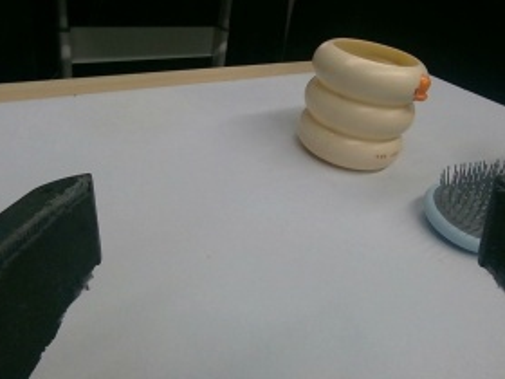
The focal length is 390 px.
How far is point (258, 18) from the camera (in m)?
2.354
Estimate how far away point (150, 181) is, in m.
0.298
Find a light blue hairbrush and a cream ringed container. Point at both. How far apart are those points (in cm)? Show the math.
Light blue hairbrush: at (471, 199), depth ≈ 31.1 cm
Cream ringed container: at (363, 103), depth ≈ 32.8 cm
Gap across the image ≈ 11.4 cm
Depth gap = 32.8 − 31.1 = 1.7 cm
Total distance = √(gap across the image² + depth gap²) = √(11.4² + 1.7²) = 11.5 cm
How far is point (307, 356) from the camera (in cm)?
19.6
